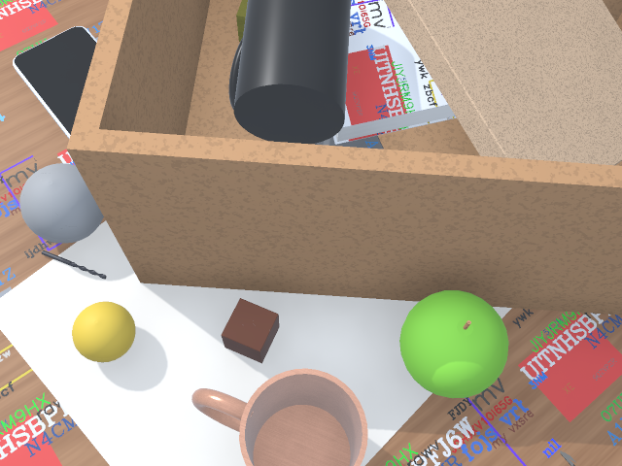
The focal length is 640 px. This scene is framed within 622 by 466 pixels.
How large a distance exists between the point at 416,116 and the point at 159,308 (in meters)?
0.229

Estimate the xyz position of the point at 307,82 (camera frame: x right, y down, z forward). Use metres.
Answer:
(-0.002, -0.085, 0.364)

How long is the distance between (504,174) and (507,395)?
19.0 centimetres

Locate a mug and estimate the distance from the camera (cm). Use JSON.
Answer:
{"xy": [293, 420], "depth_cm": 42.1}

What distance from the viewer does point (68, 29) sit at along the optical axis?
0.563m

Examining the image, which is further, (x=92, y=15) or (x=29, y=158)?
(x=92, y=15)

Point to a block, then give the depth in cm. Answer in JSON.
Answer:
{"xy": [251, 330], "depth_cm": 42.3}

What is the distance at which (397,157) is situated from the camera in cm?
31.7

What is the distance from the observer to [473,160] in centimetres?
31.8

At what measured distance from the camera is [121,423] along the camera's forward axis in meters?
0.422

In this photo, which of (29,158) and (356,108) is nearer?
(356,108)

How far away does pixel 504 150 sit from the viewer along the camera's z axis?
0.394 m

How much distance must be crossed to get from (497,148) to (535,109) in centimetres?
4.0

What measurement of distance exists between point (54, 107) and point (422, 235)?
1.078 feet

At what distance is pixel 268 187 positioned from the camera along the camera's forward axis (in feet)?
1.099

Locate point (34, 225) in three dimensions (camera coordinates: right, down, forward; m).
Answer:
(-0.188, -0.005, 0.442)

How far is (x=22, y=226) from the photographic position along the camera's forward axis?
0.485 m

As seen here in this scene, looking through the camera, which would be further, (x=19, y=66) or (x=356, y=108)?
(x=19, y=66)

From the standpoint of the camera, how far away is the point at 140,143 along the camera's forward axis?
31.7cm

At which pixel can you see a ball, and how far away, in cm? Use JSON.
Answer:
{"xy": [103, 331], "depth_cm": 41.0}
